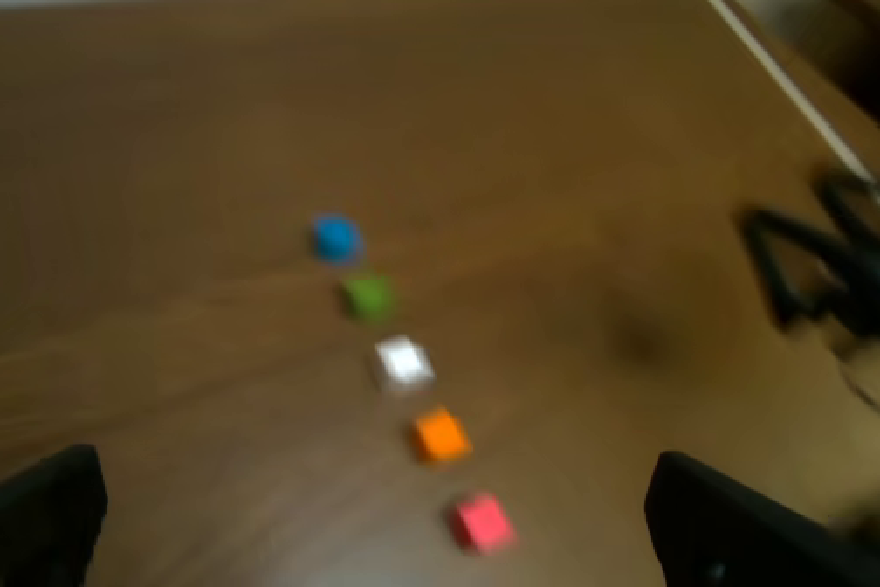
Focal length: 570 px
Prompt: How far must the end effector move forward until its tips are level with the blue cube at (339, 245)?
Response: 35.2 centimeters

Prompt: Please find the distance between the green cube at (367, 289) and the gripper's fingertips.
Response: 35.9 centimeters

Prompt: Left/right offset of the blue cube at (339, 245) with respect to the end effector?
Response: left by 4.6 centimeters

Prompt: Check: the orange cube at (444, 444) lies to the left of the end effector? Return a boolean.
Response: false

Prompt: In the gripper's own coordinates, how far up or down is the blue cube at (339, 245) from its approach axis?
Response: down by 11.3 centimeters

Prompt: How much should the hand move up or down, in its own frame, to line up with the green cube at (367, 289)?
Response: down by 14.0 centimeters

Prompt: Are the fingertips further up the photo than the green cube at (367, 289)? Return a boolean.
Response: false

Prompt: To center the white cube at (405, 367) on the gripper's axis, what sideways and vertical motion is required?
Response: right by 1.0 centimeters and down by 17.9 centimeters

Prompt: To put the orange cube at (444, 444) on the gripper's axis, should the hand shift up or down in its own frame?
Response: down

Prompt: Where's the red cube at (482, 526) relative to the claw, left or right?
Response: right

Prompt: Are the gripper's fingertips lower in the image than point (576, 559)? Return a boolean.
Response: false

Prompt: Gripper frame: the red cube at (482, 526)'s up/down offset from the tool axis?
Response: down by 24.6 centimeters

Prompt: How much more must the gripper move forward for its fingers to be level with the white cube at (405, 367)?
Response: 27.9 centimeters

